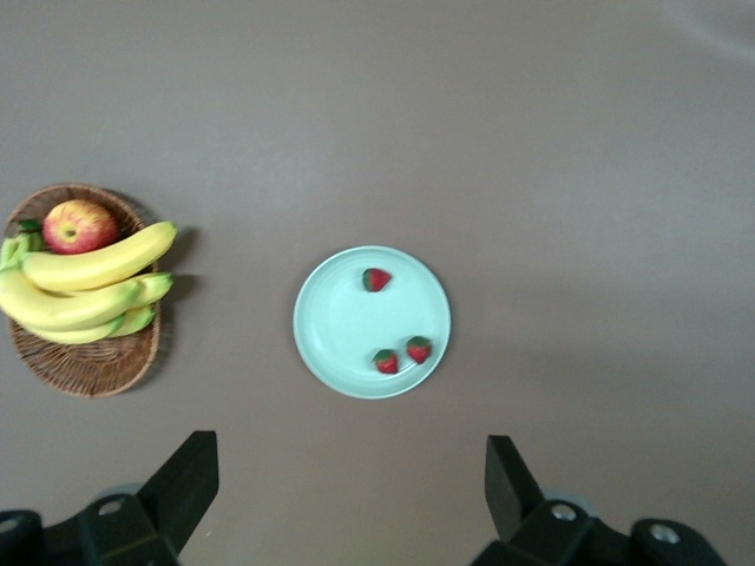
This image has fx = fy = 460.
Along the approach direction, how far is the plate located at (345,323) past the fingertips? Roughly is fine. approximately 44 cm
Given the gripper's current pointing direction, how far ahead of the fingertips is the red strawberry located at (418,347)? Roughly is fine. approximately 42 cm
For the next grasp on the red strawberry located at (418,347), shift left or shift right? right
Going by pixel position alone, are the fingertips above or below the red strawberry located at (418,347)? below
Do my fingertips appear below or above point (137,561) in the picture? above
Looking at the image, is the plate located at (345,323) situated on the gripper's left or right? left
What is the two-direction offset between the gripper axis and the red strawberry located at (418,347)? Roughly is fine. right 6 cm, down 5 cm
